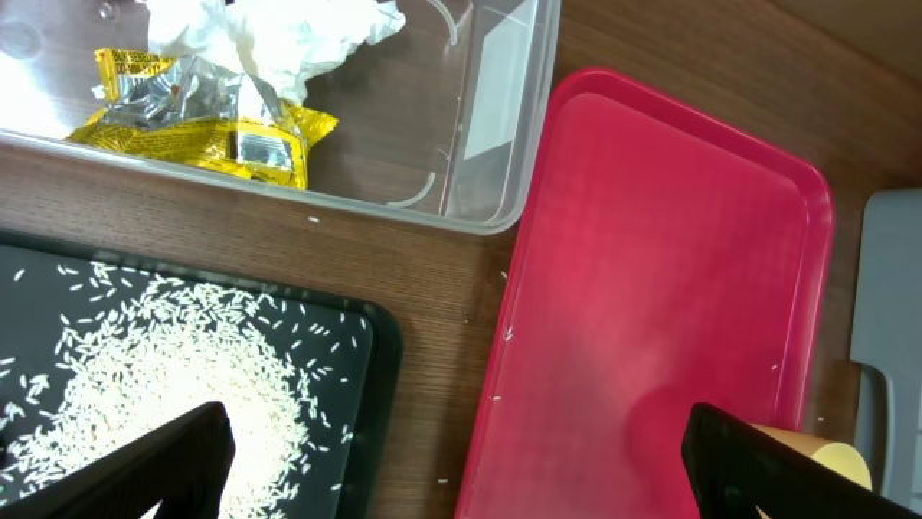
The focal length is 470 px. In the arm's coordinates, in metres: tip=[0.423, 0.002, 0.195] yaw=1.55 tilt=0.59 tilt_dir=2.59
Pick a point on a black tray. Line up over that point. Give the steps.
Black tray: at (36, 297)
Spot straight below the gripper: (353, 328)
Offset right in the image ≈ -0.159 m
Offset up in the image ≈ 0.019 m
Image right, in the arm's axes = (cos(yaw), sin(yaw)) = (cos(1.55), sin(1.55)) = (0.021, 1.000)
Image up, in the arm's axes = (-sin(yaw), cos(yaw)) = (-1.000, 0.021)
Move = offset right · image right + offset up · image up = -0.159 · (0.021, 1.000) + 0.019 · (-1.000, 0.021) = (-0.022, -0.159) m
Goal = tip + move = (0.423, 0.002) + (-0.022, -0.159) = (0.401, -0.157) m
Length of the move = √((-0.022)² + (-0.159)²) = 0.161 m
Lined up before moving (within 0.02 m)? 0.161 ≥ 0.02, so no
